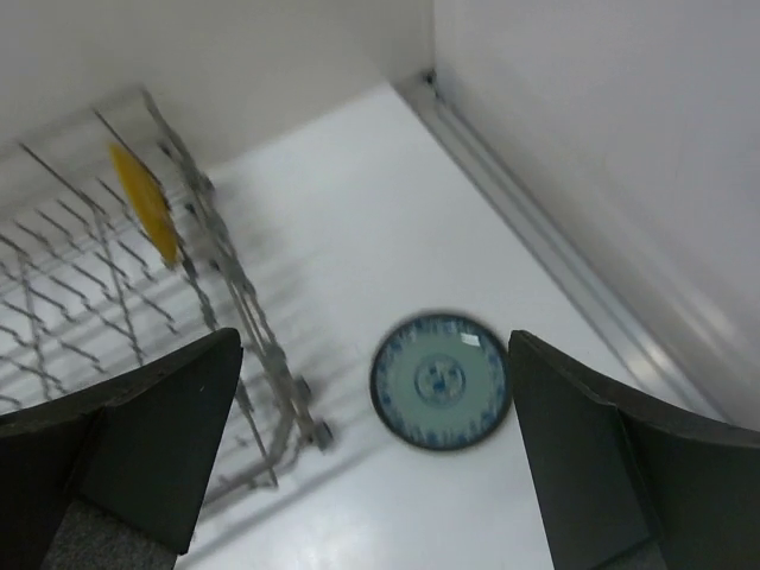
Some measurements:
In the photo, the blue-flowered plate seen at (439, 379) is found to the right of the gripper.
In the pointing direction, the distance still to close between the jaws and the blue-flowered plate is 15.4 centimetres.
